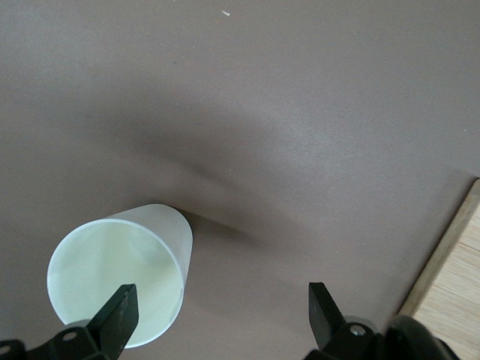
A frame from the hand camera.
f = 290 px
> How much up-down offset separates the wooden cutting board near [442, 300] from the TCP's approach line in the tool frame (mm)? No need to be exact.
down 39 millimeters
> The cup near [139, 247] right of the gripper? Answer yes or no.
no
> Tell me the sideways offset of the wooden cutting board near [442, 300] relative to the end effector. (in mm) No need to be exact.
right 167 millimeters
